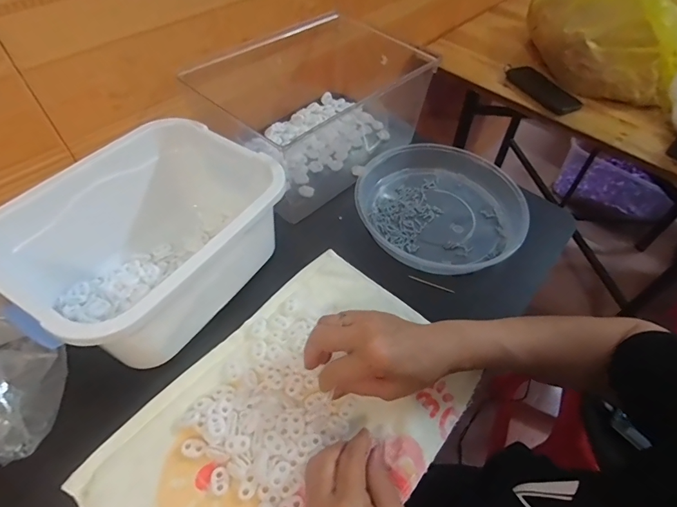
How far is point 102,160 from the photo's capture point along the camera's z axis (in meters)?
0.467

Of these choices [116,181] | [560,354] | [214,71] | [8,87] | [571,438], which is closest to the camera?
[560,354]

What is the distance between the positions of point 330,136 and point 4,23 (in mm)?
391

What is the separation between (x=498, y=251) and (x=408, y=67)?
1.502ft

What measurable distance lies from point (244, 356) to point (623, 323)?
1.283 ft

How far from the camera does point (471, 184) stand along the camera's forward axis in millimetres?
609

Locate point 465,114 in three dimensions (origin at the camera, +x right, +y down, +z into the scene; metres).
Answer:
(0.374, -0.409, 1.143)

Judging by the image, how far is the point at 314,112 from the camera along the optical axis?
0.693 metres

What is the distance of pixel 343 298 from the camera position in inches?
18.66

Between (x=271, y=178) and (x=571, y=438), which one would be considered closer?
(x=271, y=178)

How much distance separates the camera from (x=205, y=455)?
0.374m

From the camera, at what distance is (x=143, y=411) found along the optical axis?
40.9 cm

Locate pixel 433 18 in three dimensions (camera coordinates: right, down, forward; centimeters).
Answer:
(28.9, -71.1, 118.8)

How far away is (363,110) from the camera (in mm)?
712

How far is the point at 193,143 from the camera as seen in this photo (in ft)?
1.660

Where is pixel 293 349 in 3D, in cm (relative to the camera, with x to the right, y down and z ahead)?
(-4.6, 10.3, 43.5)

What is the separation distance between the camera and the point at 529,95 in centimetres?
81.7

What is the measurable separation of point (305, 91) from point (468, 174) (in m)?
0.348

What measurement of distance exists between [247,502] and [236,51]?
551 mm

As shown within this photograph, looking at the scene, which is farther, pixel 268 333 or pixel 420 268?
pixel 420 268

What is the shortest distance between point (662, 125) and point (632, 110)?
0.066 metres

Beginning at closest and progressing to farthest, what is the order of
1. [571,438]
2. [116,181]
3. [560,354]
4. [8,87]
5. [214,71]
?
[560,354] < [8,87] < [116,181] < [214,71] < [571,438]
